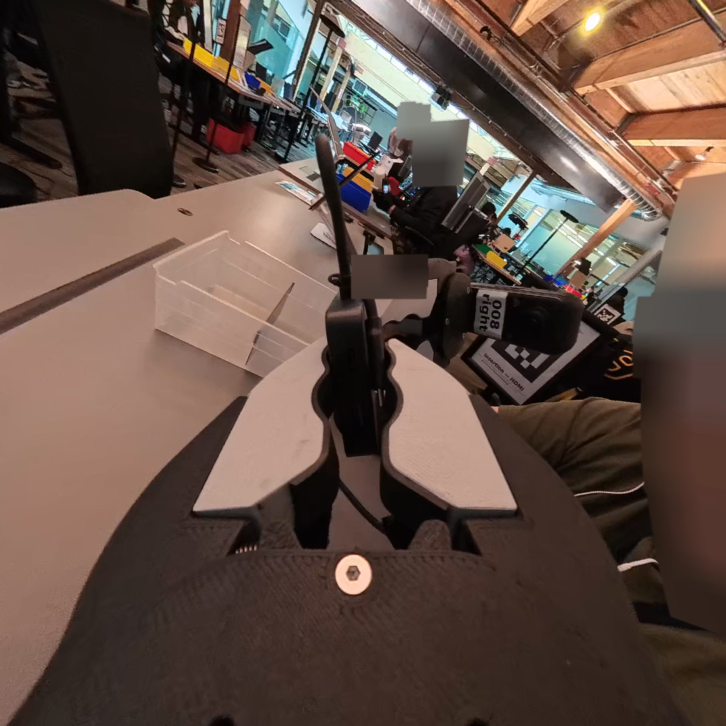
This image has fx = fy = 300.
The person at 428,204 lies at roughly 195.4 centimeters from the camera.
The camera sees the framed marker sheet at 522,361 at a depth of 83.7 centimeters.
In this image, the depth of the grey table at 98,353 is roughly 36.4 centimeters.
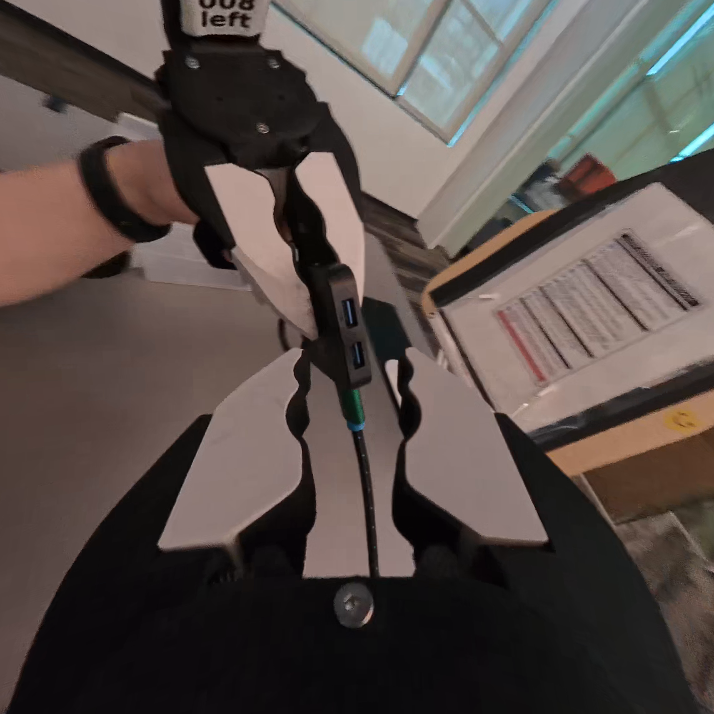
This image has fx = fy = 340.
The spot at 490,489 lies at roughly 7.1 centimeters from the camera.
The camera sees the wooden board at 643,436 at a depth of 34.6 centimeters.
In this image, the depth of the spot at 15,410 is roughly 28.4 centimeters.
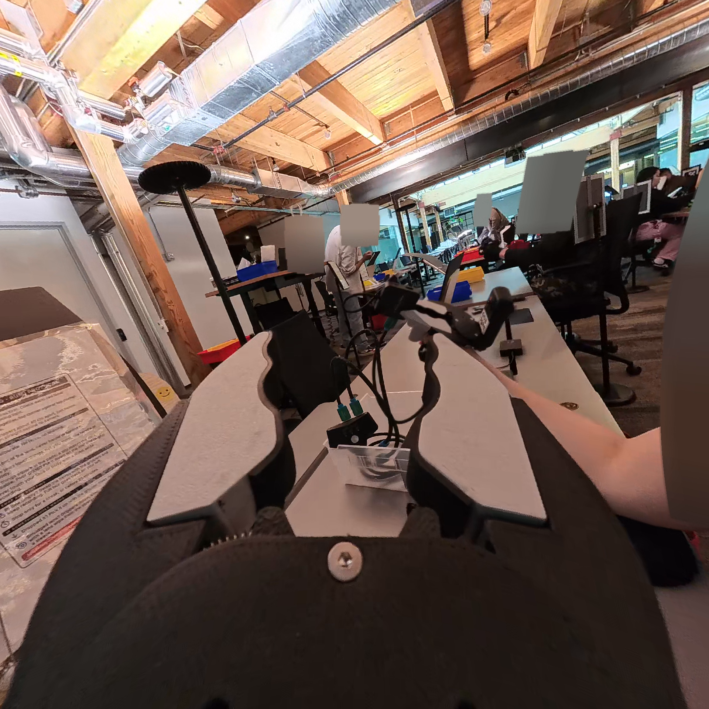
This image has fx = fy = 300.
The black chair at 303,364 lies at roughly 123.0 centimeters from the camera.
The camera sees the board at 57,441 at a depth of 35.9 centimeters.
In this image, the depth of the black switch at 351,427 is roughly 56.7 centimeters.
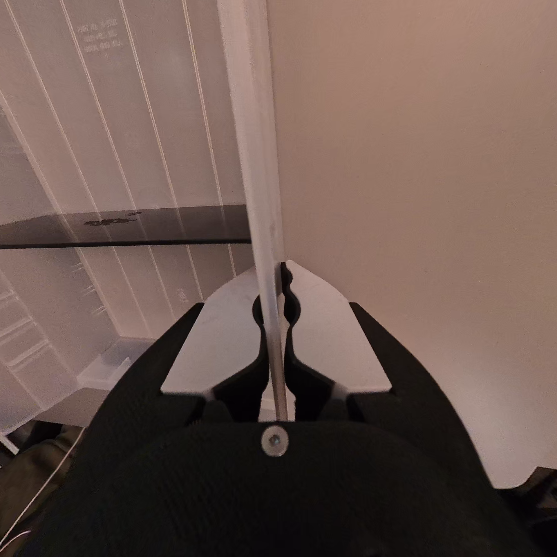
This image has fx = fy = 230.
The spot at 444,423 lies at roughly 5.7 centimeters from the camera.
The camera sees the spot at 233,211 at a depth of 14.8 centimeters.
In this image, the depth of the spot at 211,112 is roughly 13.8 centimeters.
